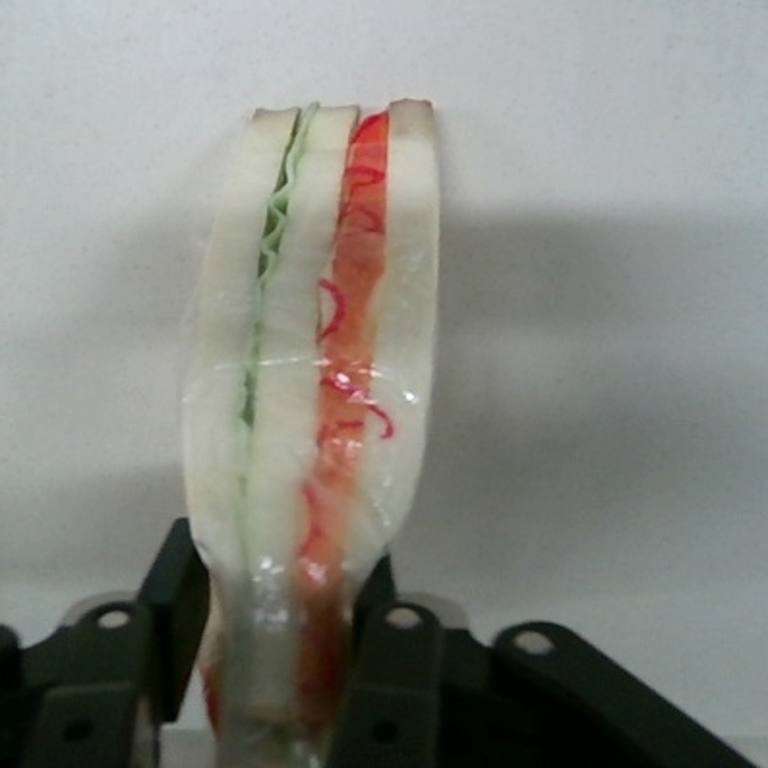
the wrapped sandwich at (314, 387) L-R distance from jaws:
right: 7 millimetres
vertical end effector jog to the wrapped sandwich at (314, 387) in wrist frame:
up: 41 millimetres
the wrapped sandwich at (314, 387) depth estimate:
147 millimetres
